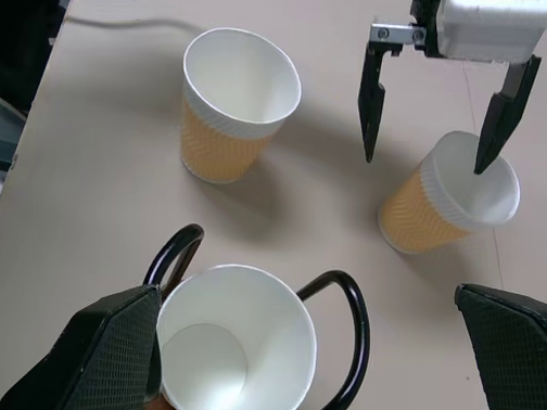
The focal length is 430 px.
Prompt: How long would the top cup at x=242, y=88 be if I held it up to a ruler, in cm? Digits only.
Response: 9.7

